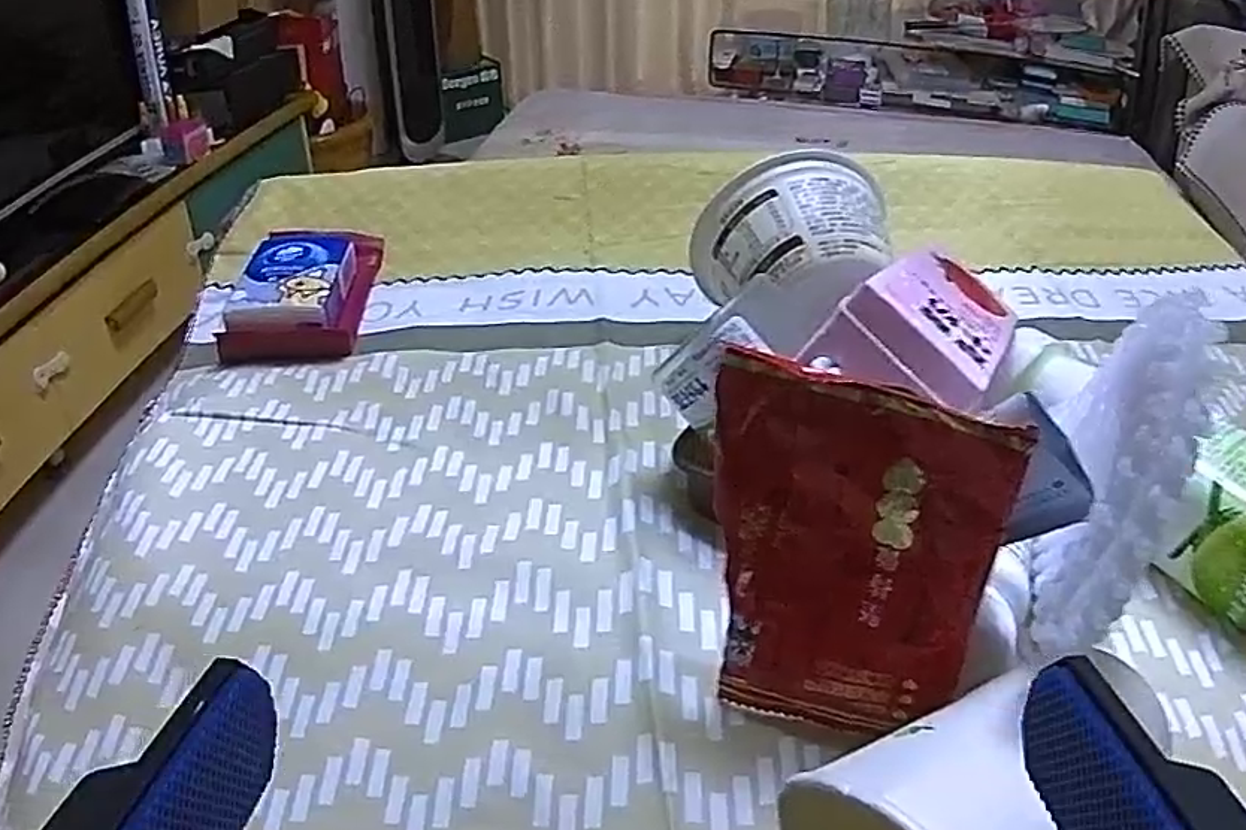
Input: At a 1 inch opening, is the red snack bag seen at <864, 505> too wide for the gripper fingers? Reply YES or NO.
Output: YES.
Input: Which side of the image should the red snack bag seen at <864, 505> move toward to become horizontally centred?
Output: left
